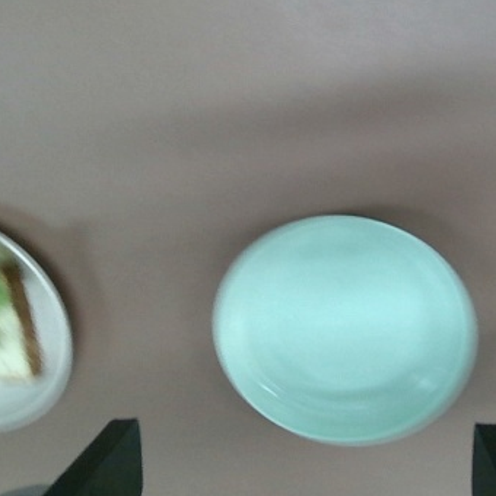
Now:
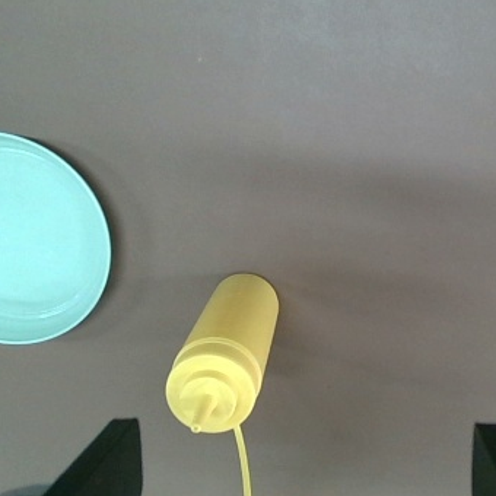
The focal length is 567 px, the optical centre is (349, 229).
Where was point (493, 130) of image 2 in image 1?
out of view
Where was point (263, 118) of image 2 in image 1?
out of view
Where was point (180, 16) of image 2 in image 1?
[493, 15]
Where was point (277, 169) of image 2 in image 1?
out of view
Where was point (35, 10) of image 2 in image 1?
[319, 64]
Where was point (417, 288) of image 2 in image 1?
out of view
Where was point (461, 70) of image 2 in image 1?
out of view
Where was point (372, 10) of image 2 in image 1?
out of view
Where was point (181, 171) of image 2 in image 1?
out of view
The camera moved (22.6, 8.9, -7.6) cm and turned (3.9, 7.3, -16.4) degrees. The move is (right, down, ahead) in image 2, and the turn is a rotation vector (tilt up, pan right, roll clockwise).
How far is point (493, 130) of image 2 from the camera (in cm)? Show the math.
In image 1: out of view, so can't triangulate
Estimated depth ≈ 50.0 cm
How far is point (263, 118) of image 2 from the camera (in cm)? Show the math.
In image 1: out of view, so can't triangulate
Estimated depth ≈ 49.9 cm
